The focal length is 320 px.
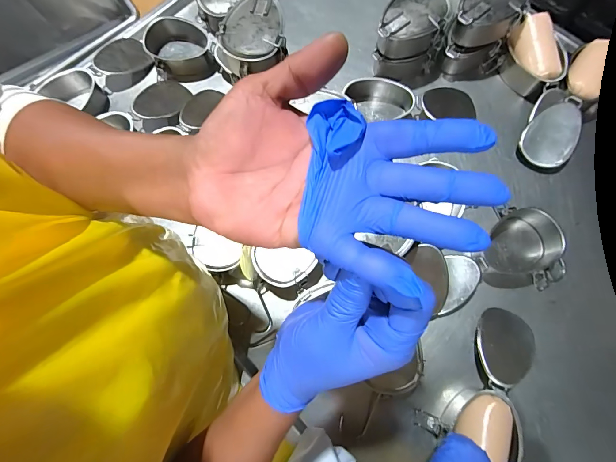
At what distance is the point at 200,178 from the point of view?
0.701ft

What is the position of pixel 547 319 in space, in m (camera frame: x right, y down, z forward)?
(0.493, 0.182, 0.667)

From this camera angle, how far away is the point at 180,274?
360 millimetres

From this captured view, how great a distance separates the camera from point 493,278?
677 millimetres

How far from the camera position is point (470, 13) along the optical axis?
681mm

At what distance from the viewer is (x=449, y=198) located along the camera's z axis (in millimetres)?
189

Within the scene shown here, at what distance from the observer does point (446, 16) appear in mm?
687

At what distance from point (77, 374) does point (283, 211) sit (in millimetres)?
160

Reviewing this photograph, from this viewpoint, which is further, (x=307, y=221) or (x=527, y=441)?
(x=527, y=441)

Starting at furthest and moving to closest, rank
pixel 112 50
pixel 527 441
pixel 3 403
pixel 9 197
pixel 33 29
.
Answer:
1. pixel 33 29
2. pixel 112 50
3. pixel 527 441
4. pixel 9 197
5. pixel 3 403

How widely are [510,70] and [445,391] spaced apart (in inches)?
29.48

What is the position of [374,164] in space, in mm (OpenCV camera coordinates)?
(42, -41, 201)

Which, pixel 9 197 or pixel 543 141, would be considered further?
pixel 543 141

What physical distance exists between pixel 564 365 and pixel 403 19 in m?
0.781

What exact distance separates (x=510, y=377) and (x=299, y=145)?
63.7cm

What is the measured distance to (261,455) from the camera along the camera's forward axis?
27.1cm

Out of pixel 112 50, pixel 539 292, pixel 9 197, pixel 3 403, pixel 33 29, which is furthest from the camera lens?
pixel 33 29

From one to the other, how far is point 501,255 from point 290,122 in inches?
25.55

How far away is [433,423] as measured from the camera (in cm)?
61.3

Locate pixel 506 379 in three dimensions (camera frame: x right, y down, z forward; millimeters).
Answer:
(370, 276, 602)

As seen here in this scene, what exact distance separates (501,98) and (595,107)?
202mm

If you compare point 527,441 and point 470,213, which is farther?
point 470,213

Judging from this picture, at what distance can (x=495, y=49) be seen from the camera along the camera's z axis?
765mm
